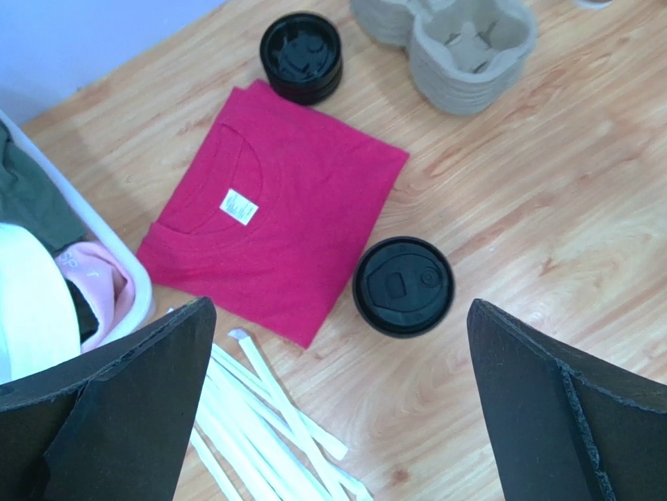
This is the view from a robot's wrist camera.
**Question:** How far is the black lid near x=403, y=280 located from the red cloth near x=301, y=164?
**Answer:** 197 mm

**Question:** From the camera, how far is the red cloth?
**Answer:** 502 mm

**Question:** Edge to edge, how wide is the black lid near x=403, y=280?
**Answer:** 86 mm

